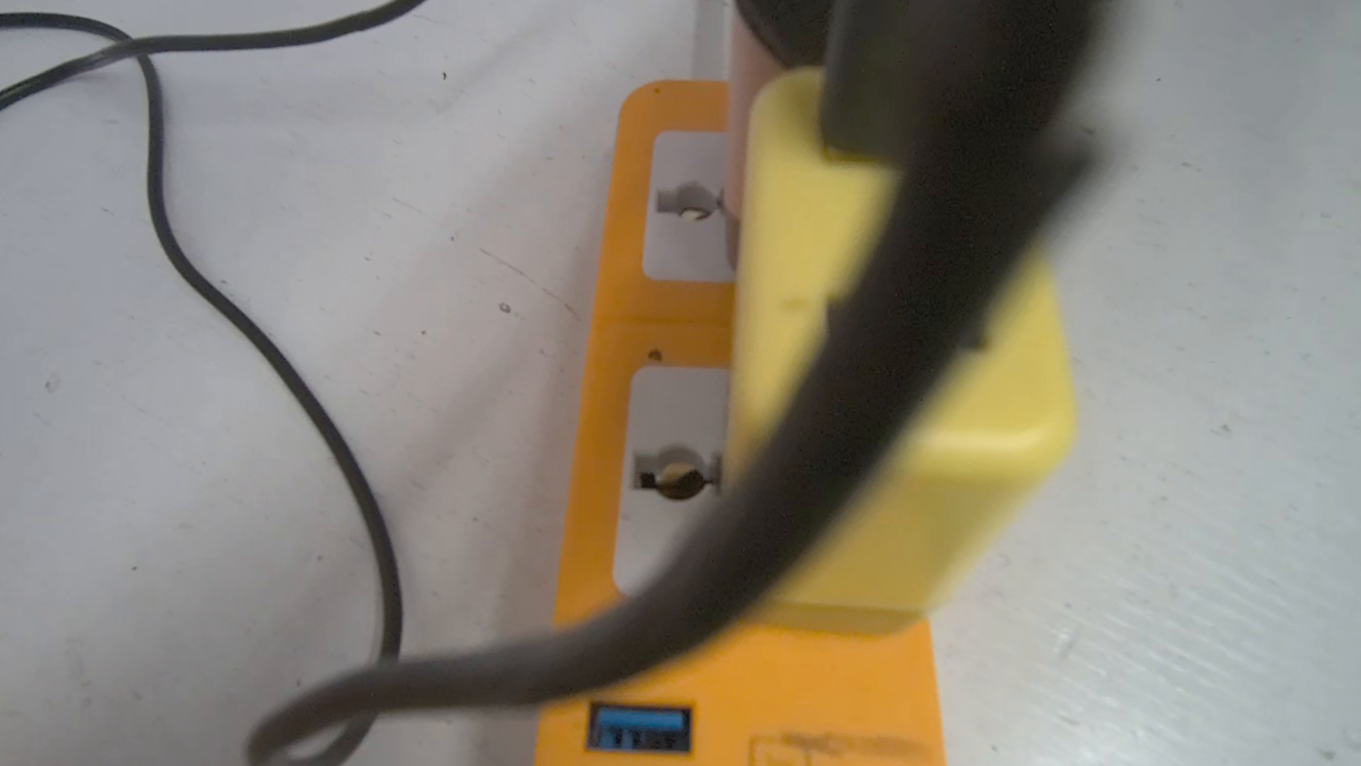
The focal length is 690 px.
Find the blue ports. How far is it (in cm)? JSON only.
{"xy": [636, 728], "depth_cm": 9.2}
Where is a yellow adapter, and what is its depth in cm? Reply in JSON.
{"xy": [946, 478], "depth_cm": 6.5}
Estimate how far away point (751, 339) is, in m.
0.070
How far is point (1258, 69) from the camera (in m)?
0.194
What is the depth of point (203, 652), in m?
0.127
